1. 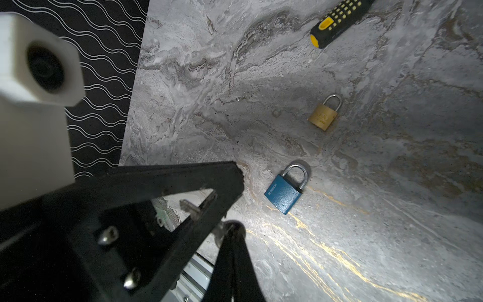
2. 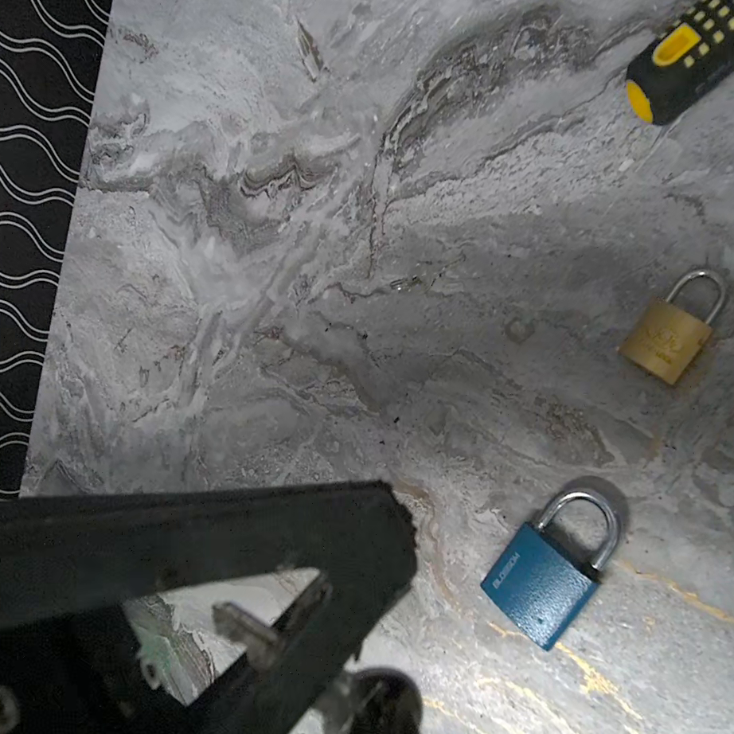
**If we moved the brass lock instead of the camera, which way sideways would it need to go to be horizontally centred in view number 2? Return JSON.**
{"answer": "left"}

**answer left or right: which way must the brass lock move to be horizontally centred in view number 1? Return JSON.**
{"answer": "left"}

